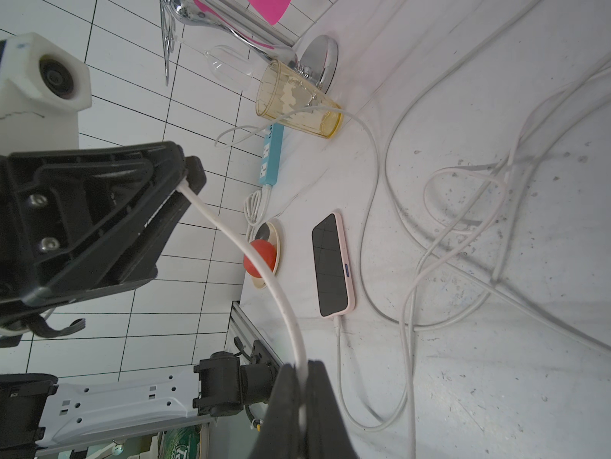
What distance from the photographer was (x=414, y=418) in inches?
10.70

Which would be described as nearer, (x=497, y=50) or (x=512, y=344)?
(x=512, y=344)

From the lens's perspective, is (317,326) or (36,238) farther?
(317,326)

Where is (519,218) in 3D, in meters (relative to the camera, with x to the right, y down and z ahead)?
(0.186, -0.009, 0.226)

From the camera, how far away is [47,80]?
0.103 metres

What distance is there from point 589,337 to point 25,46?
0.345 meters

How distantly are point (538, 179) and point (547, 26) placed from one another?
131 mm

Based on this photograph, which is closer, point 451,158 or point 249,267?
point 451,158

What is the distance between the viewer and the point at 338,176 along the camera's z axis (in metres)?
0.450

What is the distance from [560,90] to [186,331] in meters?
0.839

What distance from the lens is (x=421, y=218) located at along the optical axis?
304 mm

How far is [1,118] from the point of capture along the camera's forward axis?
0.098 m

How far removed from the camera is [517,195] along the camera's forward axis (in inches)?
8.85

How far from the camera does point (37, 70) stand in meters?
0.098

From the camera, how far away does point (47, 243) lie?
9.9 centimetres

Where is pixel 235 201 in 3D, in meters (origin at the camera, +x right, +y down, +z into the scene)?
(-0.212, -0.079, 0.765)

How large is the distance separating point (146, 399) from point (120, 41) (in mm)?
696
